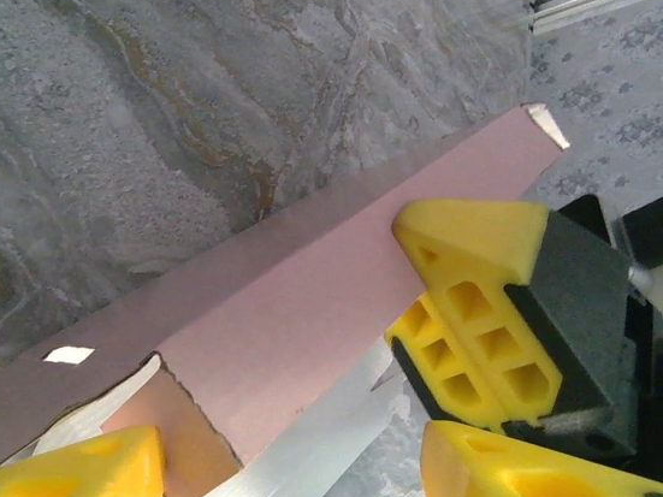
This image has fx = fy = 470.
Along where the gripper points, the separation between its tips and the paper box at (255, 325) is 1.6 cm.
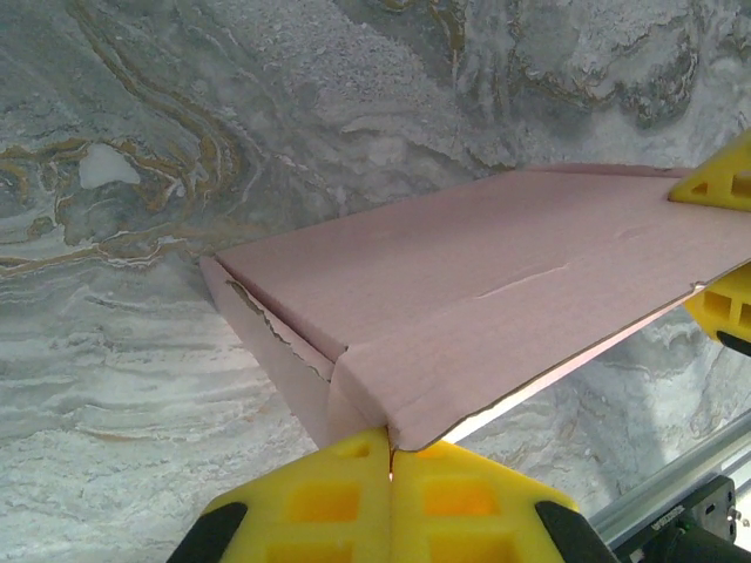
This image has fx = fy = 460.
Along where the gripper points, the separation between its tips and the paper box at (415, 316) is 3.5 cm.
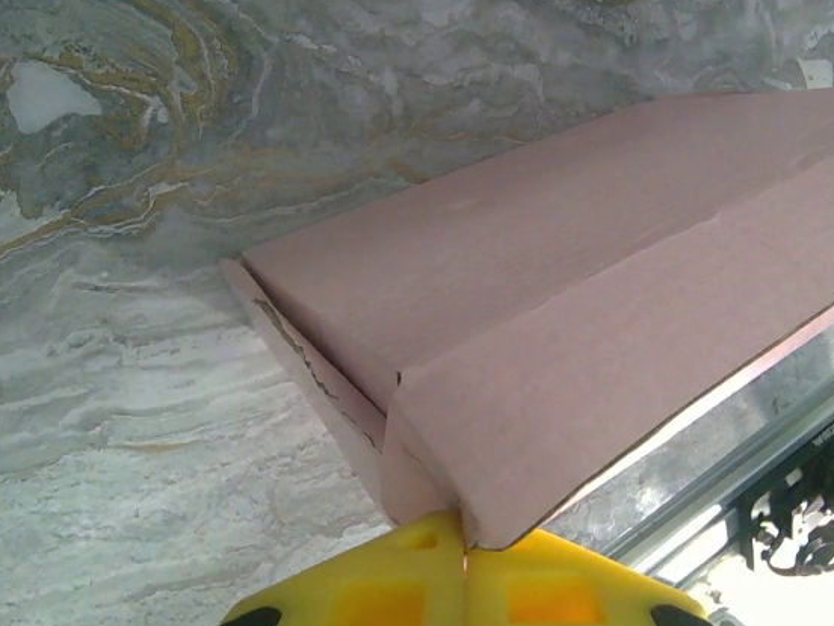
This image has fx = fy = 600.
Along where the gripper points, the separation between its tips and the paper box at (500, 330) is 3.0 cm.
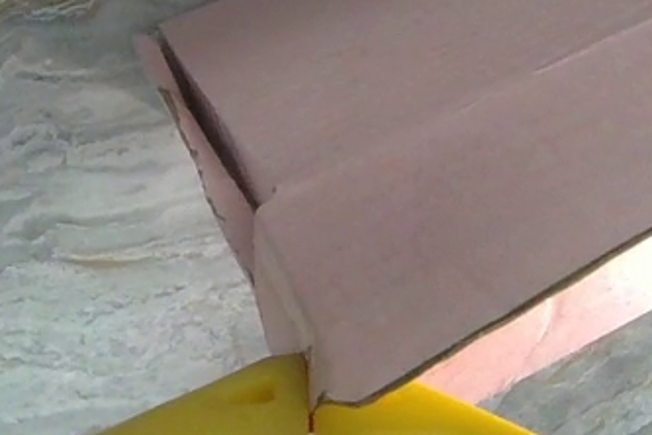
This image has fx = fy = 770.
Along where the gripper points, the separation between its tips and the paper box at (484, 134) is 3.3 cm.
